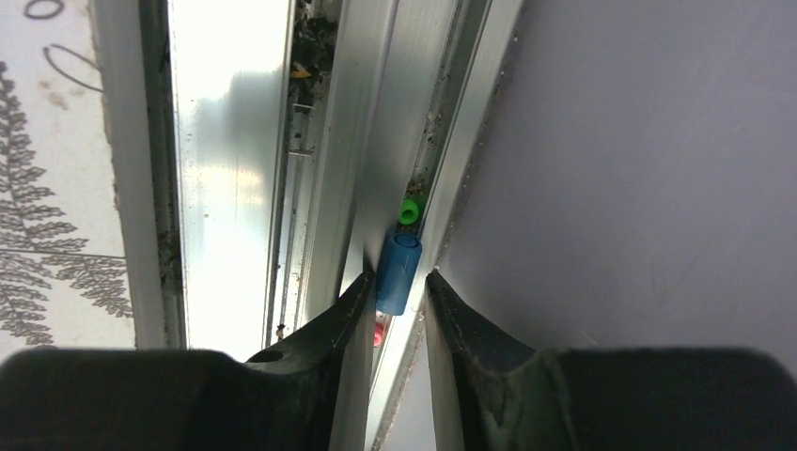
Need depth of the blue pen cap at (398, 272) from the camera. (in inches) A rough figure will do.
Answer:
5
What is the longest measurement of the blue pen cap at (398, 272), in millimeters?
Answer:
30
